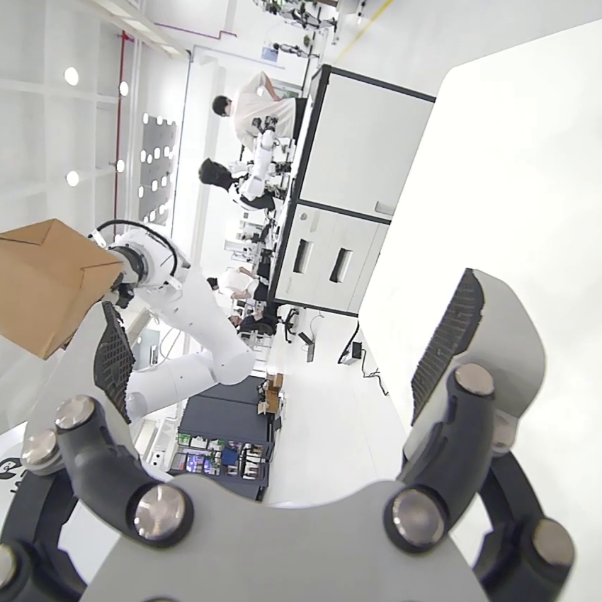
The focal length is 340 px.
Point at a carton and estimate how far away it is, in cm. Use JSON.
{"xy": [37, 286], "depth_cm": 26.6}
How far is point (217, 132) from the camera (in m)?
6.808
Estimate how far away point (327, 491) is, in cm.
278.0
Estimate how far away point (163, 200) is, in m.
6.811
